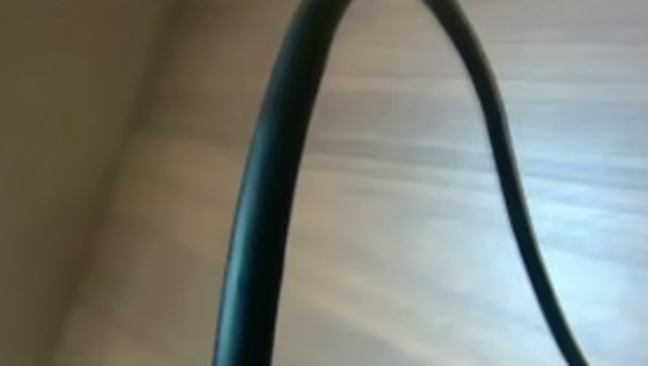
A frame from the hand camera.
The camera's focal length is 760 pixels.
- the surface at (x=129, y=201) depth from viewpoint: 33.9 in.
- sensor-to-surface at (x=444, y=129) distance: 22.9 in.
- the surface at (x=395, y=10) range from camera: 25.7 in.
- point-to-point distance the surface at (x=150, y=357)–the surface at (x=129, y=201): 7.8 in.
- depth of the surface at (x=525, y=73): 21.6 in.
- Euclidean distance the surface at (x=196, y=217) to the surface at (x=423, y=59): 11.1 in.
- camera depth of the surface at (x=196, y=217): 29.9 in.
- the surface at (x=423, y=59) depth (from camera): 24.3 in.
